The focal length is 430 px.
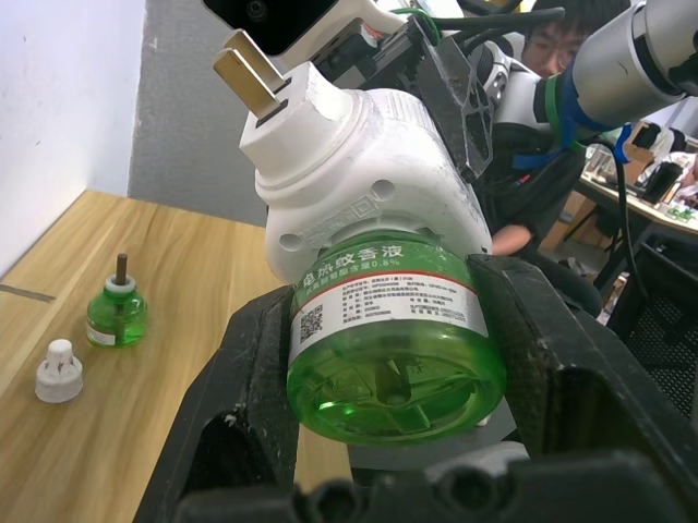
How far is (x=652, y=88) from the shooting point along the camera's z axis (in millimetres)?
247

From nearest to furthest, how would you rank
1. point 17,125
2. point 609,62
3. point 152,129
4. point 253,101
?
point 253,101
point 609,62
point 17,125
point 152,129

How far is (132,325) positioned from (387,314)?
0.299 m

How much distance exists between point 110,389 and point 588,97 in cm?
36.9

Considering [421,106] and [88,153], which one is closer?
[421,106]

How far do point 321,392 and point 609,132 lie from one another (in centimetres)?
30.5

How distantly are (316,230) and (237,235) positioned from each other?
42.9 centimetres

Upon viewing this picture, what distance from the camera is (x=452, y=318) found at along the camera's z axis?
2.93 inches

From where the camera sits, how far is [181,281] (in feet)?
1.315

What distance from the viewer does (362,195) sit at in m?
0.092

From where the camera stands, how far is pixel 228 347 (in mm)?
74

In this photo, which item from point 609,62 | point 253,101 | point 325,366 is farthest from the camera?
point 609,62

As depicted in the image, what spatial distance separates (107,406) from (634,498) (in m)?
0.299

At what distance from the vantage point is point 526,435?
7.0 cm

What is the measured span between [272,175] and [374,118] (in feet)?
0.089

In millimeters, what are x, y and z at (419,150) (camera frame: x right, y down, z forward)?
(15, -24, 94)

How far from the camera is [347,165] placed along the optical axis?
0.092m

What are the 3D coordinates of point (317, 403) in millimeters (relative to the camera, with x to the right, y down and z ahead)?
(-7, 26, 79)

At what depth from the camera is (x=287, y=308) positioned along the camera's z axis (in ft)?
0.286

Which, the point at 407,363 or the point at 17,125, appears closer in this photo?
the point at 407,363

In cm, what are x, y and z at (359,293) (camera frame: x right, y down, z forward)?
(0.1, 0.6, 7.7)

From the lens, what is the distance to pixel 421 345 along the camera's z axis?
0.071m
